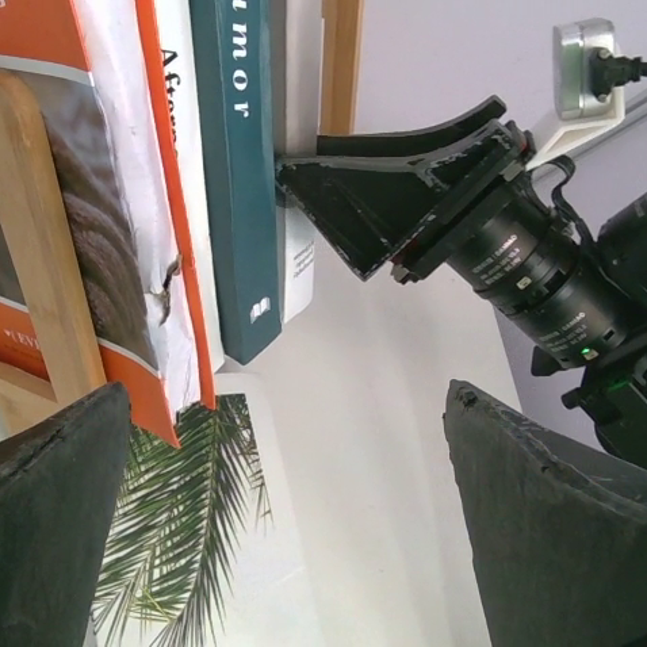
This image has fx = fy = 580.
Lateral offset, tool tip to the orange book at (68, 41) in mm?
left by 73
